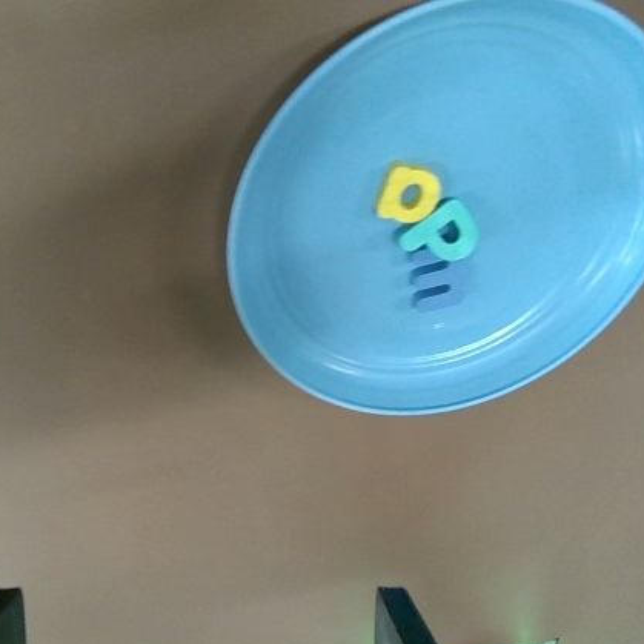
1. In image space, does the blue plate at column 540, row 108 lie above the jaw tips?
yes
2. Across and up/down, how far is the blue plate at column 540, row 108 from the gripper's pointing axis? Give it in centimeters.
right 13.3 / up 16.4
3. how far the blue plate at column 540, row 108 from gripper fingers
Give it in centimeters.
23.0
